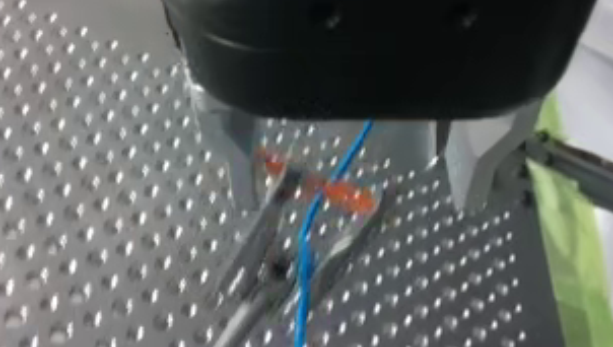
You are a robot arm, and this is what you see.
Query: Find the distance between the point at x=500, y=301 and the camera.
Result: 39.5 cm
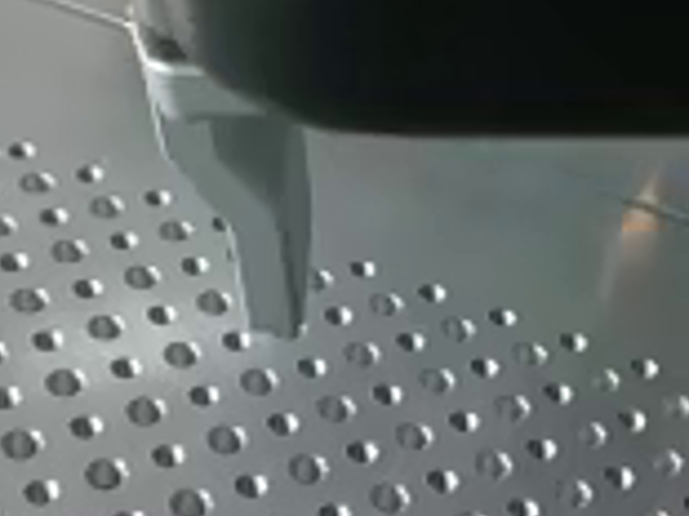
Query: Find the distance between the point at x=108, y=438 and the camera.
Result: 31.1 cm
